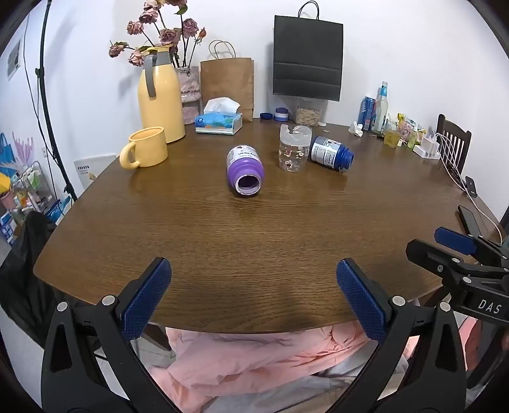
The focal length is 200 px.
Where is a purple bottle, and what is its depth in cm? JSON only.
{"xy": [245, 173], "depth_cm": 30.3}
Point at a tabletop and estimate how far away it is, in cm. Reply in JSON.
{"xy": [254, 241], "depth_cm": 26.3}
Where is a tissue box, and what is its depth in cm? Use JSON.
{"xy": [219, 122], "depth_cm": 56.7}
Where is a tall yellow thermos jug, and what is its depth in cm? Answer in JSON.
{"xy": [161, 95], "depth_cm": 44.8}
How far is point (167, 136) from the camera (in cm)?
52.6
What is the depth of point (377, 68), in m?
0.608
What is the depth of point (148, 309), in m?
0.072
